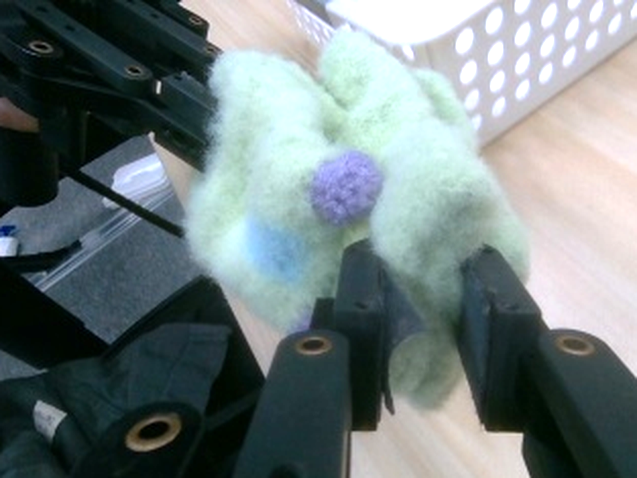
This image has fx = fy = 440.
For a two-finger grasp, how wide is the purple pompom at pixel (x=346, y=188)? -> 1.7 centimetres
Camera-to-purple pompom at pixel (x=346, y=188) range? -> 9.4 centimetres
